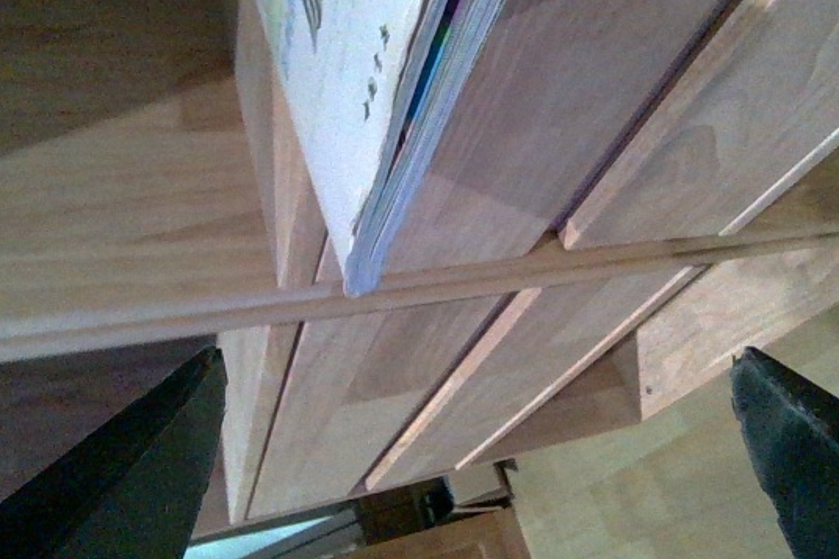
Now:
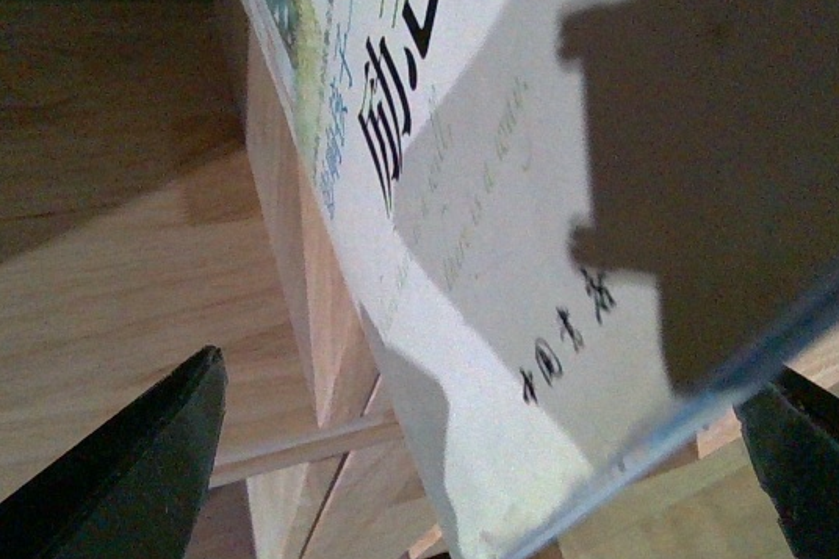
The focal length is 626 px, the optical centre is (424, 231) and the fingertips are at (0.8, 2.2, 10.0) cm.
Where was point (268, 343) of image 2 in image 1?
[243, 224]
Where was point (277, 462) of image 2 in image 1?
[246, 319]
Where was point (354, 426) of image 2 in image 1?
[308, 294]
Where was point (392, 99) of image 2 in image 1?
out of view
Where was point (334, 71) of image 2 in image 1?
out of view
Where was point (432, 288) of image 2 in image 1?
[333, 83]
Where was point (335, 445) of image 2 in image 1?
[292, 309]
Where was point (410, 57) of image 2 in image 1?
out of view
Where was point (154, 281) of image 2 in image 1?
[153, 170]
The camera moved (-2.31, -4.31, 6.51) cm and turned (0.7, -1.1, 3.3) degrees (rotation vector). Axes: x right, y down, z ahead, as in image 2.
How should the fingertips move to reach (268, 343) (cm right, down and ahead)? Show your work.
Match in image 1: (243, 224)
Lens distortion: small
Corrected for the turn = (243, 224) rotated by (-0.7, 1.1, -3.3) degrees = (256, 242)
Disparity in y = 242 − 343 = -101 px
Pixels from centre = 242 − 231 = 11 px
Depth = (focal length × move down − pixels from centre × move ahead) ÷ disparity = (626 × (-4.31) − 11 × 6.51) ÷ (-101) = (-2698.06 − 71.61) ÷ (-101) = -2769.67 ÷ (-101) = 27.4 cm
Right of the camera = (x − centre x) × depth ÷ focal length = (268 − 424) × 27.4 ÷ 626 = -6.8 cm
Down from the camera = (y − centre y) × depth ÷ focal length = (343 − 231) × 27.4 ÷ 626 = 4.9 cm
Offset = (right, down, depth) − fingertips = (-6.8, 4.9, 27.4) − (0.8, 2.2, 10.0) = (-7.6, 2.7, 17.4) cm
Between the fingers? no
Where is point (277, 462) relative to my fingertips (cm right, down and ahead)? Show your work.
Match in image 1: (246, 319)
Lens distortion: small
Corrected for the turn = (246, 319) rotated by (-0.7, 1.1, -3.3) degrees = (264, 336)
Disparity in y = 336 − 462 = -126 px
Pixels from centre = 336 − 231 = 105 px
Depth = (focal length × move down − pixels from centre × move ahead) ÷ disparity = (626 × (-4.31) − 105 × 6.51) ÷ (-126) = (-2698.06 − 683.55) ÷ (-126) = -3381.61 ÷ (-126) = 26.8 cm
Right of the camera = (x − centre x) × depth ÷ focal length = (277 − 424) × 26.8 ÷ 626 = -6.3 cm
Down from the camera = (y − centre y) × depth ÷ focal length = (462 − 231) × 26.8 ÷ 626 = 9.9 cm
Offset = (right, down, depth) − fingertips = (-6.3, 9.9, 26.8) − (0.8, 2.2, 10.0) = (-7.1, 7.7, 16.8) cm
Between the fingers? no
